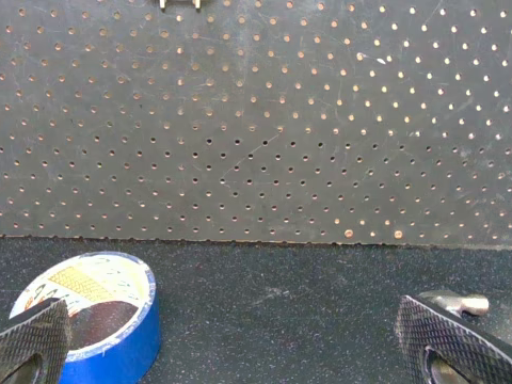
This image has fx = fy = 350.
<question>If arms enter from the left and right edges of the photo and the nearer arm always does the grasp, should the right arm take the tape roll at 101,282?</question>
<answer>No</answer>
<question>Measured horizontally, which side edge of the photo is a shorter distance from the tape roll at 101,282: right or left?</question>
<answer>Left</answer>
